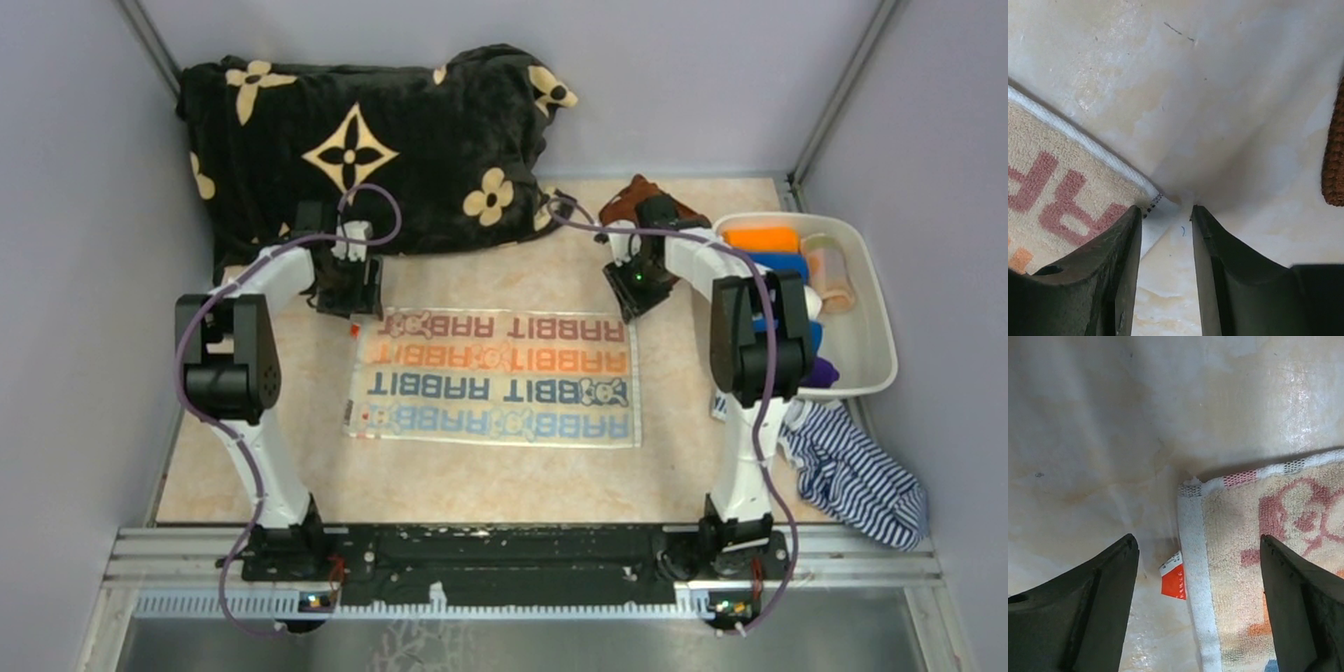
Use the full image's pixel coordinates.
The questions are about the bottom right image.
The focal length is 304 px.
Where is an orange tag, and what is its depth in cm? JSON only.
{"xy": [1174, 579], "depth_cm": 17.1}
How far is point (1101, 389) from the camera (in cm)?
12.6
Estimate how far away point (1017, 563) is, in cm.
15.9
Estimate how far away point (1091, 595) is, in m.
0.09
